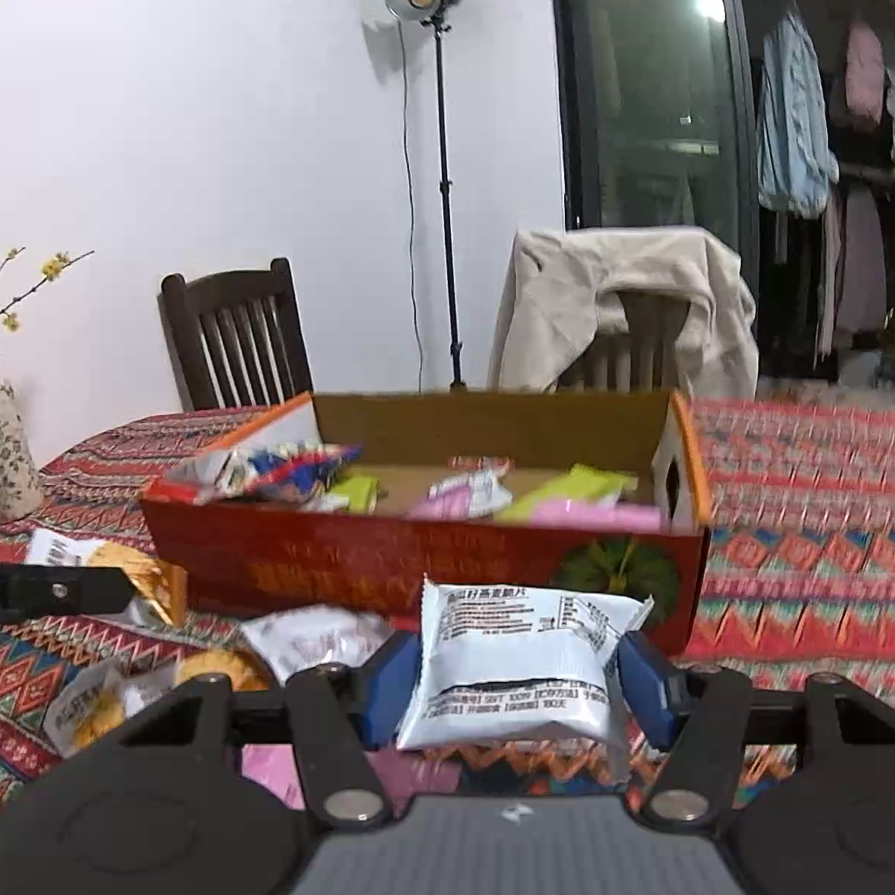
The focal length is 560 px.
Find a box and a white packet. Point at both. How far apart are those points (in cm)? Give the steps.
Box: pixel (250, 557), depth ≈ 28.0 cm
White packet: pixel (516, 662), depth ≈ 12.3 cm
Offset in the image plane ≈ 14.8 cm
Depth offset = 28.0 - 12.3 = 15.7 cm
Straight-line distance = √(offset in the image plane² + depth offset²) = √(14.8² + 15.7²) = 21.6 cm
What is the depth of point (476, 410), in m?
0.455
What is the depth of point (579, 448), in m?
0.451
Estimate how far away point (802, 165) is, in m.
1.852
